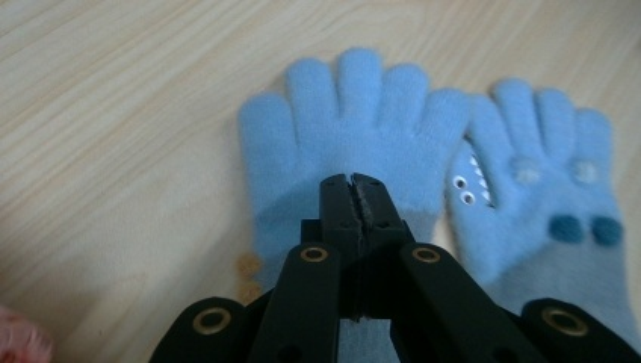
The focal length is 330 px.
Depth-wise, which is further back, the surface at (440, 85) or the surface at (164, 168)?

The surface at (440, 85).

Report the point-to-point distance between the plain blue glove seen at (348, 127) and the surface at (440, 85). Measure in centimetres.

~6.0 centimetres.

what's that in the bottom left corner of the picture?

something pink and textured, only partly visible

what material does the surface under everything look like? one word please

wood

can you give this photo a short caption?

a black gripper hovers over a pair of fuzzy blue gloves lying flat.

